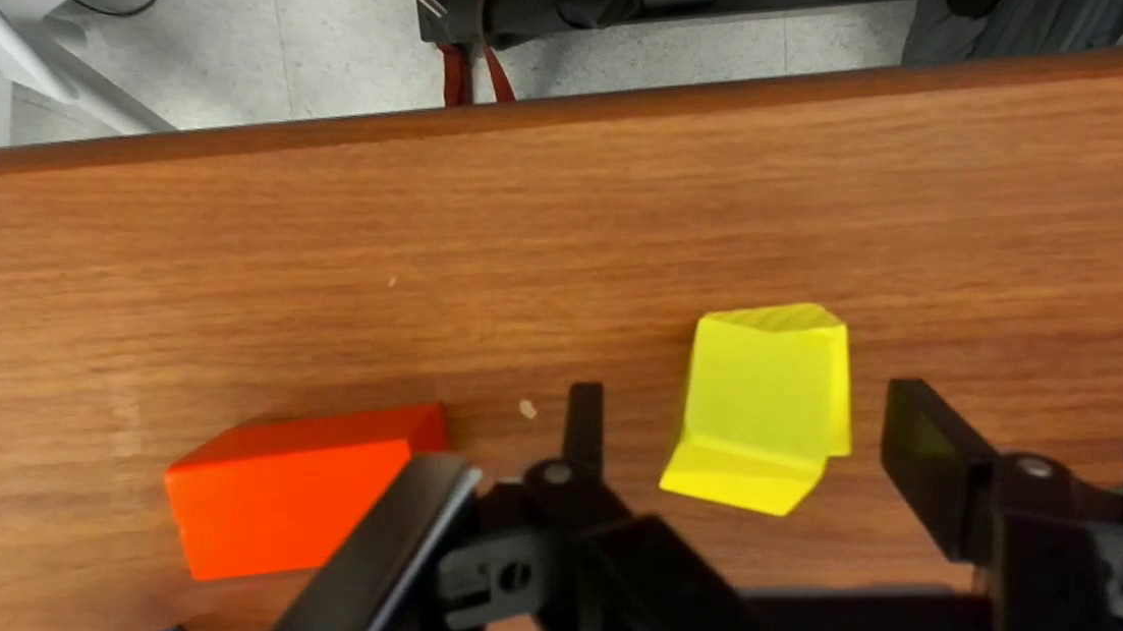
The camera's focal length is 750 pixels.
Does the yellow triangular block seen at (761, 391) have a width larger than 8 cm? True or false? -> False
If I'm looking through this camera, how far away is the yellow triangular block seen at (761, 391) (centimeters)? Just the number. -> 16.7
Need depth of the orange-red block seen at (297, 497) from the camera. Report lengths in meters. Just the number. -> 0.176
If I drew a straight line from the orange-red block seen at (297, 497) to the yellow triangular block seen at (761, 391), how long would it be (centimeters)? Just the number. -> 11.1
